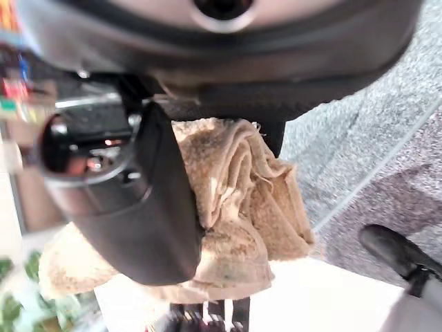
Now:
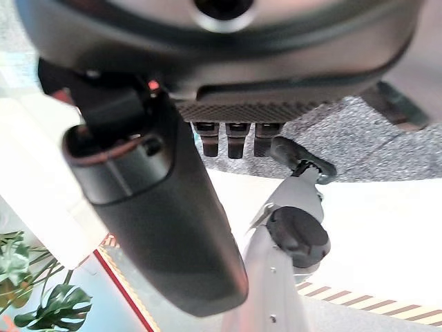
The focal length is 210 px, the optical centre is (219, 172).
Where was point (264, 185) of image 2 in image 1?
[352, 283]
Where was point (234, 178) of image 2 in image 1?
[309, 263]
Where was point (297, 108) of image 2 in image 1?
on the gripper
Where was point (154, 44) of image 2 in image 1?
on the gripper
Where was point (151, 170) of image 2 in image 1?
moved
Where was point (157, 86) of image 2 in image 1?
moved
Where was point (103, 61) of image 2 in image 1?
on the gripper
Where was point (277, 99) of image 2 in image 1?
on the gripper
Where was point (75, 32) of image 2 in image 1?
on the gripper
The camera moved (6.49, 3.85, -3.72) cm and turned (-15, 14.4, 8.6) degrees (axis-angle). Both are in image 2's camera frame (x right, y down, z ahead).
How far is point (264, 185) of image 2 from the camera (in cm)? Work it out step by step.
Same point in image 1: (352, 283)
Lens distortion: small
Corrected for the turn = (352, 283) rotated by (15, -14.4, -8.6) degrees = (288, 199)
Shift in x = 288 - 264 = 24 px
Pixels from centre = 288 - 219 = 69 px
Depth = (focal length * move right - pixels from centre * move ahead) / shift = (210 * 6.49 - 69 * (-3.72)) / 24 = (1362.9 - (-256.68)) / 24 = 1619.58 / 24 = 67.5 cm
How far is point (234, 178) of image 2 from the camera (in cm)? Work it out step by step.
Same point in image 1: (309, 263)
Lens distortion: small
Corrected for the turn = (309, 263) rotated by (15, -14.4, -8.6) degrees = (255, 190)
Shift in x = 255 - 234 = 21 px
Pixels from centre = 255 - 219 = 36 px
Depth = (focal length * move right - pixels from centre * move ahead) / shift = (210 * 6.49 - 36 * (-3.72)) / 21 = (1362.9 - (-133.92)) / 21 = 1496.82 / 21 = 71.3 cm
